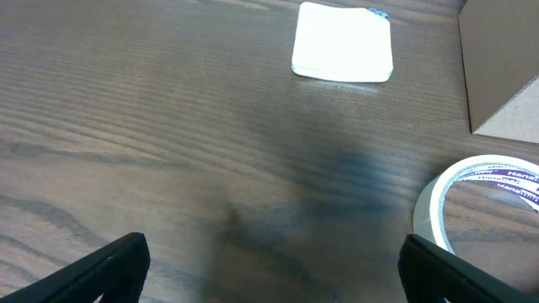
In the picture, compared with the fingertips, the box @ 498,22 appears higher.
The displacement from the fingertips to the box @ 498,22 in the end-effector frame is 0.16 metres to the right, 0.07 metres up and 0.14 metres forward.
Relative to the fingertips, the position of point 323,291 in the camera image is lower.
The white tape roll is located 0.16 metres from the end effector's fingertips.
